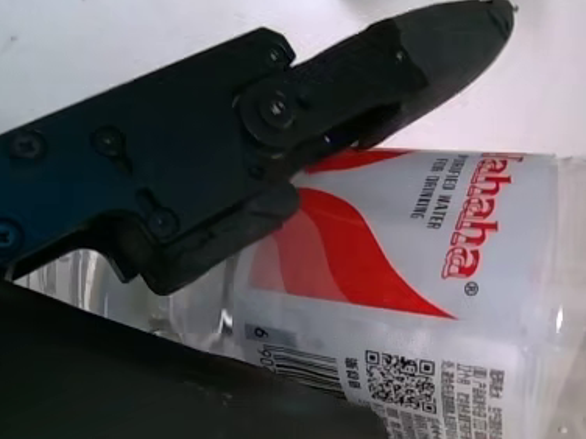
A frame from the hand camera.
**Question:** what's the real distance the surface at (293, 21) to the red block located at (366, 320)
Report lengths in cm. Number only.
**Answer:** Not in the image

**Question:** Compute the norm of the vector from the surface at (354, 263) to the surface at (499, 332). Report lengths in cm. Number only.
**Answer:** 2.3

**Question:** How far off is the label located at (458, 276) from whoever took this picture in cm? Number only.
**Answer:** 8.1

